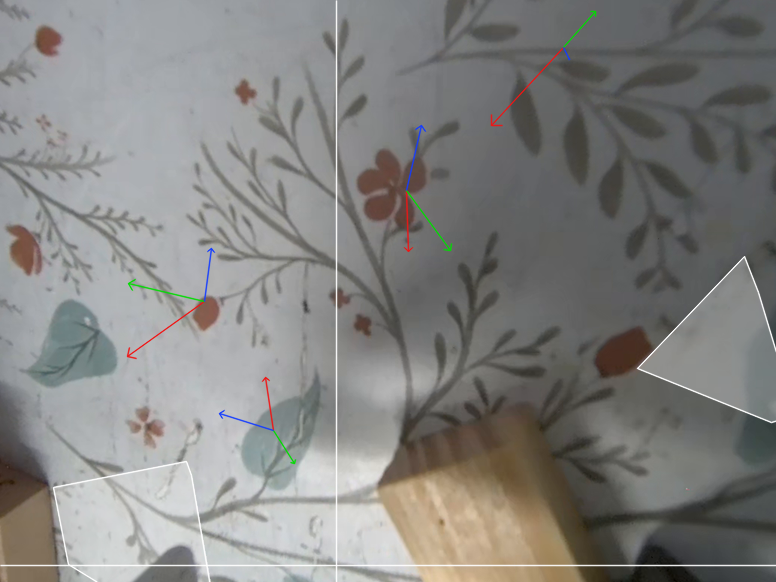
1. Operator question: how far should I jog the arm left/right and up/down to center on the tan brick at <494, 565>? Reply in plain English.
Shift it 1.4 cm right and 0.8 cm up.
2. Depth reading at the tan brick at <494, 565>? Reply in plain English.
The tan brick at <494, 565> sits about 8.7 cm away.
